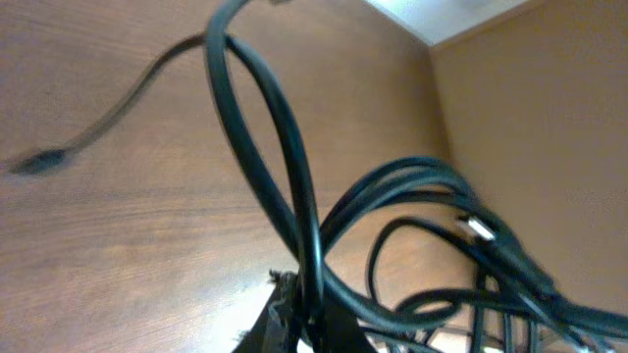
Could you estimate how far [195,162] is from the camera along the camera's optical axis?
310 mm

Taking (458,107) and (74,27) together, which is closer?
(74,27)

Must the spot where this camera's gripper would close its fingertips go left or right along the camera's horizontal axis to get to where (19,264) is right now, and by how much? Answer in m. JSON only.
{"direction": "left", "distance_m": 0.191}

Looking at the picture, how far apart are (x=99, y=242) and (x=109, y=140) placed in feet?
0.27

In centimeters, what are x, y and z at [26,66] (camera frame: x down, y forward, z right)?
(-7.9, 22.6, -20.7)

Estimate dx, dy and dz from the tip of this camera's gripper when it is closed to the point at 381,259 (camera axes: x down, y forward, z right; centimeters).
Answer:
(10.1, 42.6, 10.9)

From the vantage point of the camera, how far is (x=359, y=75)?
581mm

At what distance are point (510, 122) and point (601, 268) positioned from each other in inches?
14.86

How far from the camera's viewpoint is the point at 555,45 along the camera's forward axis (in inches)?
28.84

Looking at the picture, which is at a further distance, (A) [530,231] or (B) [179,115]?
(A) [530,231]

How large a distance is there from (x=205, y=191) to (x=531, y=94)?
31.74 inches

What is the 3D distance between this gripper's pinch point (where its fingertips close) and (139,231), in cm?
22.0

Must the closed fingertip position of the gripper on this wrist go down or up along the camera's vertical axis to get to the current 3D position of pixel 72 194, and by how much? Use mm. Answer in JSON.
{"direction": "up", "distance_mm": 21}

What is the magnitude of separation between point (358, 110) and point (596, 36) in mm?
583

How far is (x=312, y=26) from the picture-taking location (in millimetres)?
498

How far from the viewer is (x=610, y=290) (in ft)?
2.22

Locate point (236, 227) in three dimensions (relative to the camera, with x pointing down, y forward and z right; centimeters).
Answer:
(5.3, 33.1, -8.1)

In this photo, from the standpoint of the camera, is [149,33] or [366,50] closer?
[149,33]

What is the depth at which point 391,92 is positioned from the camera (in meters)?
0.67

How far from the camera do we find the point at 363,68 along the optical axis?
0.60 metres

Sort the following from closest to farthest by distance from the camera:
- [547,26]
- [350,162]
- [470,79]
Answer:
1. [350,162]
2. [547,26]
3. [470,79]

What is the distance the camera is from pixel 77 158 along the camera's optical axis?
23.8 centimetres

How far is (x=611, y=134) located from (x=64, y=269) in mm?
938

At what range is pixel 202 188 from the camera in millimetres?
310

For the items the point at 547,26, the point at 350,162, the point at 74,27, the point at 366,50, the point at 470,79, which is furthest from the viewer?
the point at 470,79

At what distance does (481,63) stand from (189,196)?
84.2 centimetres

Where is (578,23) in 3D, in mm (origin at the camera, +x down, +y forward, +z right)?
(-345, 706, 590)
